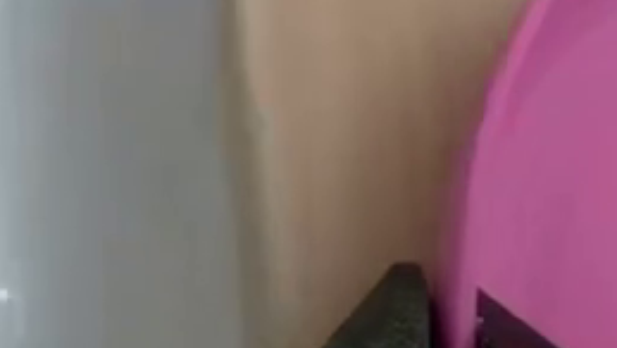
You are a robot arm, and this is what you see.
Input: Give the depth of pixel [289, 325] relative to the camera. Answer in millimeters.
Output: 103 mm or so.
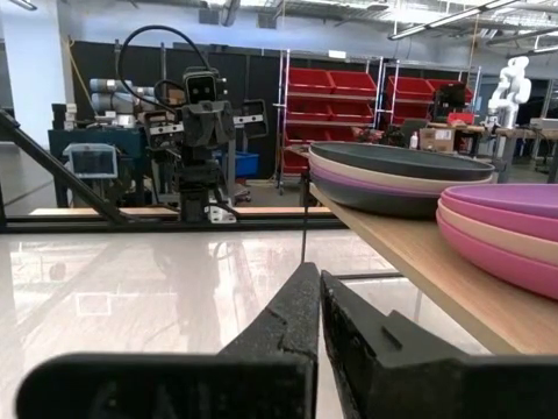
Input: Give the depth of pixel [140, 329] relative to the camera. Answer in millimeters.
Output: 411 mm or so.
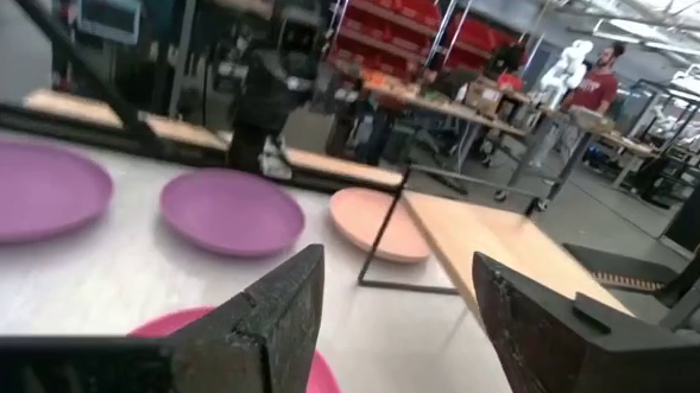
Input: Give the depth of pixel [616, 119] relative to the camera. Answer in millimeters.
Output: 5063 mm or so.
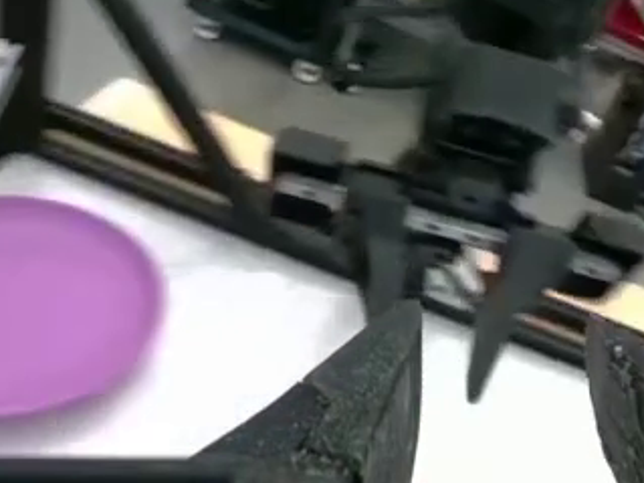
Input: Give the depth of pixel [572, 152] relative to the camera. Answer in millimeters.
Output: 2932 mm or so.
